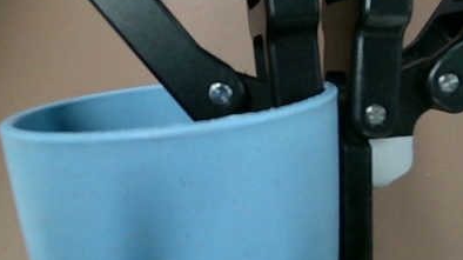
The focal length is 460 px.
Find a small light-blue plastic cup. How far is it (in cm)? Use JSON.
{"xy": [181, 237], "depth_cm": 8.3}
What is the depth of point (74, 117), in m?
0.127
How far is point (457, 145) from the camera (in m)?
0.510
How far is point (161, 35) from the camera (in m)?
0.110
